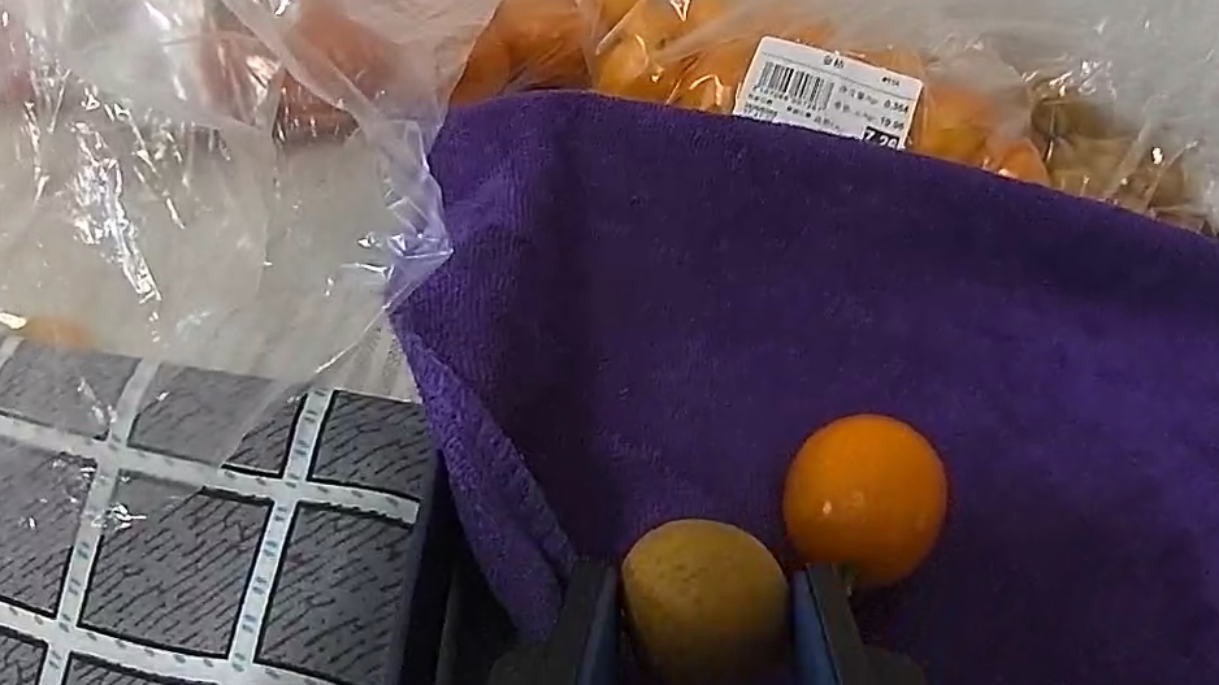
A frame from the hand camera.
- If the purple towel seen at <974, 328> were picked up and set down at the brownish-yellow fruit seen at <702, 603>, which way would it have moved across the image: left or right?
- left
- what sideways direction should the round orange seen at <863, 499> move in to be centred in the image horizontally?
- left
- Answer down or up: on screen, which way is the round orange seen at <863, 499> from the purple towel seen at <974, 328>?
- down
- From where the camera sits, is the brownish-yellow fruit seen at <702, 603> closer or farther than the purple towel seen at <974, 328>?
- closer
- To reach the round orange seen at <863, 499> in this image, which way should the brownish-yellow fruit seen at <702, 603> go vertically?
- up
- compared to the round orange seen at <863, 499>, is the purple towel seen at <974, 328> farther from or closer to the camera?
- farther
